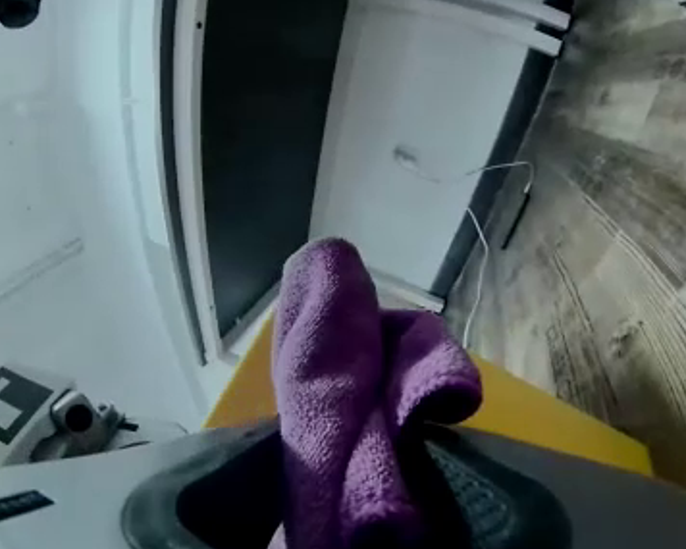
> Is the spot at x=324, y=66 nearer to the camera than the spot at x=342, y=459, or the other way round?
the spot at x=342, y=459
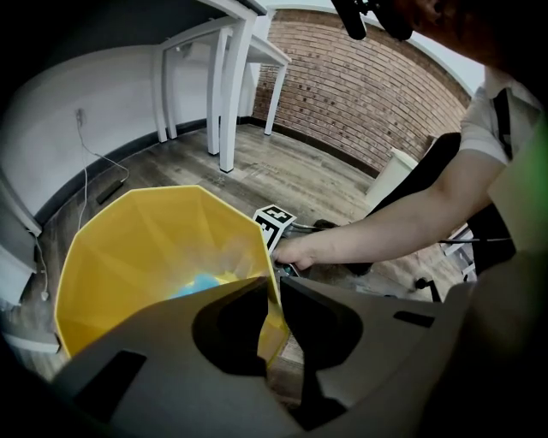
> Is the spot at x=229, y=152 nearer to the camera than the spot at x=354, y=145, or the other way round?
the spot at x=229, y=152
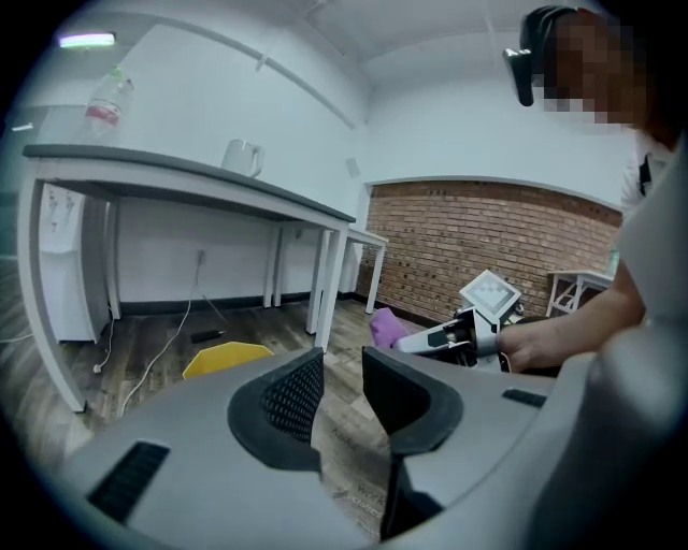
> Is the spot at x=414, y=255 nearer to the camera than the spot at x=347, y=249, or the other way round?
the spot at x=414, y=255
